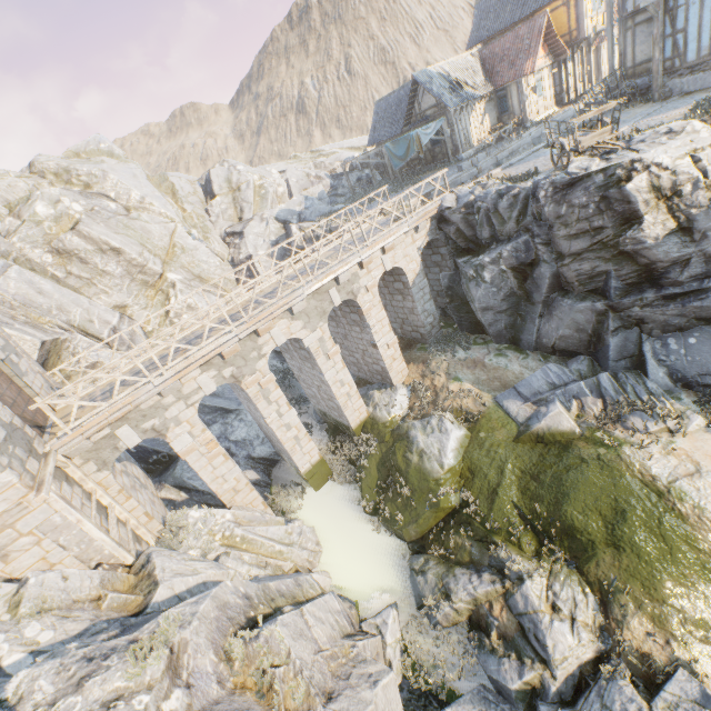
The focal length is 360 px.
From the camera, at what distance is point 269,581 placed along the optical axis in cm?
965

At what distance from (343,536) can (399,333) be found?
10.9 metres

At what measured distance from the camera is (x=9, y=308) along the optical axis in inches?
658

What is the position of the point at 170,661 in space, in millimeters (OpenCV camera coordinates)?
(-3116, 5156, 5988)

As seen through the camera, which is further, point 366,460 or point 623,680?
point 366,460

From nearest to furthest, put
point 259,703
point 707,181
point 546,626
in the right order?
1. point 259,703
2. point 546,626
3. point 707,181

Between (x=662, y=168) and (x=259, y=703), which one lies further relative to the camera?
(x=662, y=168)

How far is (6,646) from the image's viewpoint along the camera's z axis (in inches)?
245

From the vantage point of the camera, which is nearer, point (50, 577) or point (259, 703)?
point (259, 703)

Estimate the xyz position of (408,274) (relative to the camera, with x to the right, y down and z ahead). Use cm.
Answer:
(251, -383, 1691)

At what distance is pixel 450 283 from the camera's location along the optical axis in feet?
62.8

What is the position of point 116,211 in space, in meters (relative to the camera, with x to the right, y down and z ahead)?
(-16.92, -10.17, 25.12)

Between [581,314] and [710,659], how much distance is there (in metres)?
10.1

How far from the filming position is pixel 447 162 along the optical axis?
27547 millimetres

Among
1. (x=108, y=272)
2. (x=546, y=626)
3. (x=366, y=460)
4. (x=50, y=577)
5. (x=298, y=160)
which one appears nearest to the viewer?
(x=50, y=577)

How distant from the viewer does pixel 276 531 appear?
13.1 m

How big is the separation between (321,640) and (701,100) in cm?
2190

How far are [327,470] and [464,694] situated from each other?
909 cm

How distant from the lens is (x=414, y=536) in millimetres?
12570

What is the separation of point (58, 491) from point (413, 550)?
10.6 meters

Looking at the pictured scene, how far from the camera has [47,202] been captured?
880 inches

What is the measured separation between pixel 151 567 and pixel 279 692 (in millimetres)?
4549

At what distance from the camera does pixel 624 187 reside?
10977 mm
